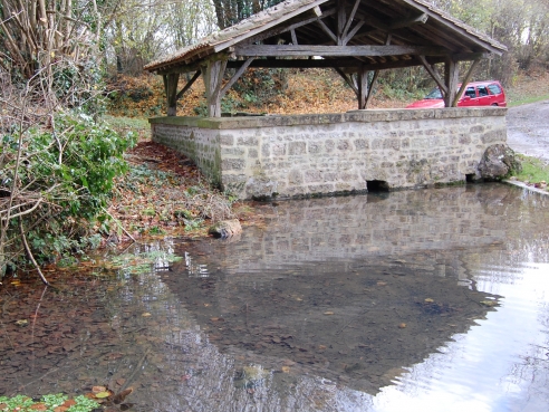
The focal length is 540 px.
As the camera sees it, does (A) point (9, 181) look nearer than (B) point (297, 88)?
Yes

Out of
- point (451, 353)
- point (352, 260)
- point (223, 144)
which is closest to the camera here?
point (451, 353)

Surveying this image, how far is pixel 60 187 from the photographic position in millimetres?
5511

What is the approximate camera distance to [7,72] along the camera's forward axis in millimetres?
7641

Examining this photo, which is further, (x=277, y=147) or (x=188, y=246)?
(x=277, y=147)

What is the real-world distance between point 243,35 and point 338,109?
40.0 feet

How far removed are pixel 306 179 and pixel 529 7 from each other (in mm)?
26667

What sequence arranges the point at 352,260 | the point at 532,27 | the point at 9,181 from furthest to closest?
the point at 532,27 > the point at 352,260 > the point at 9,181

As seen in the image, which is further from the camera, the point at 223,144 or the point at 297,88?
the point at 297,88

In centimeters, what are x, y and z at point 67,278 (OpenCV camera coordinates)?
(-231, 81, 587)

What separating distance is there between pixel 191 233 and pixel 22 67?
13.3 feet

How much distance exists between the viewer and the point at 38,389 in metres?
3.53

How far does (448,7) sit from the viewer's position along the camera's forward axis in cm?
2515

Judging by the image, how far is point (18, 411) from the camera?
3232 millimetres

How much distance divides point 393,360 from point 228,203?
5.34 meters

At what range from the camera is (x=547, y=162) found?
1344cm

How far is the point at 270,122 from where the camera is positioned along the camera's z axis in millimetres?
9956

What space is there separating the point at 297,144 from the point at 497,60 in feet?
81.1

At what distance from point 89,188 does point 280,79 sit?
16.6m

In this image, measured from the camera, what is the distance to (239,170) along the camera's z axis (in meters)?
9.88

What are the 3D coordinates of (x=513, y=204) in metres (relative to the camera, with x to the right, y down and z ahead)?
(4.10, -0.03, 9.63)

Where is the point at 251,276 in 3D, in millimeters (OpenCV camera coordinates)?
(-256, 768, 5938)

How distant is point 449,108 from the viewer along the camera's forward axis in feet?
38.0
